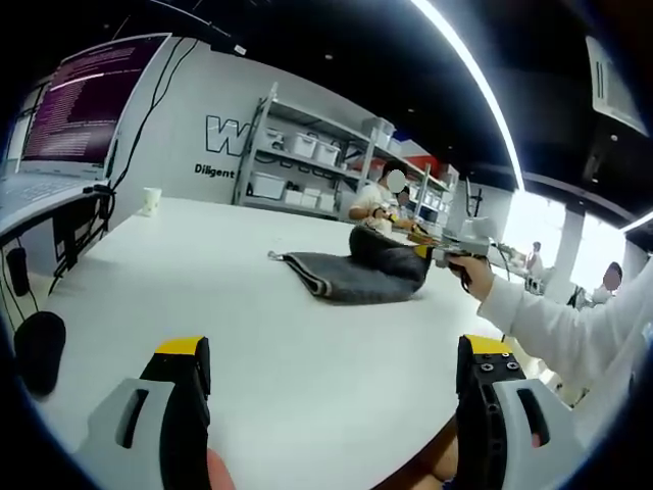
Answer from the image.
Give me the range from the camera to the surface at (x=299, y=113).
About 85.8 in
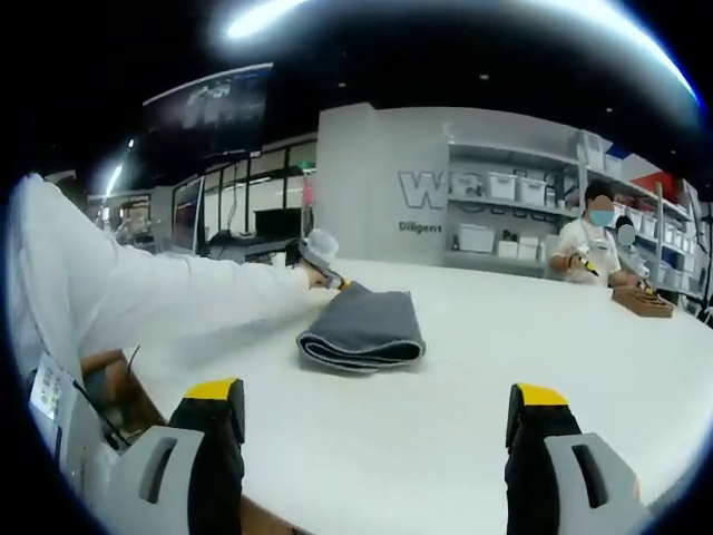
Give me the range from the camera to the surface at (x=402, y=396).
About 11.3 in
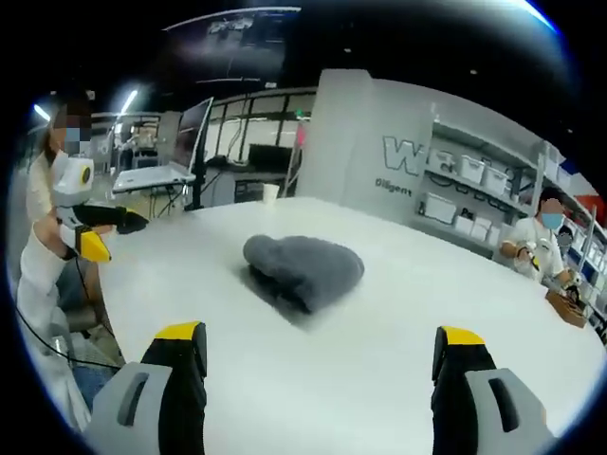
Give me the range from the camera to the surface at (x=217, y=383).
About 5.8 in
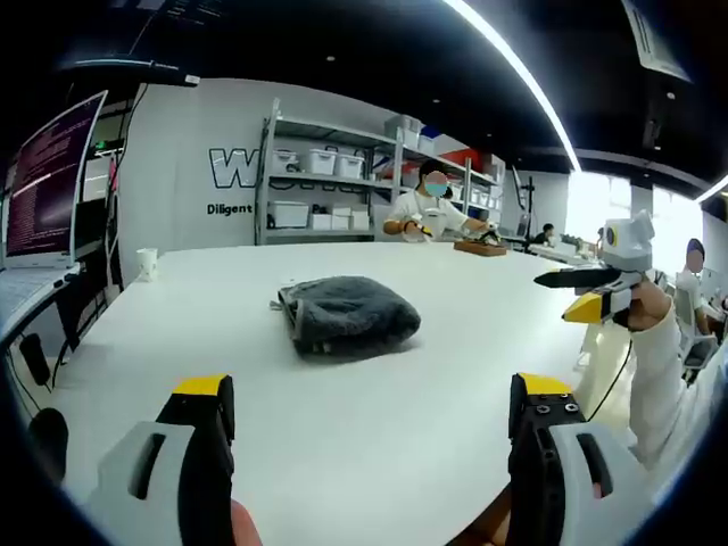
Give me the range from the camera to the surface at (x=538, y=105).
About 88.8 in
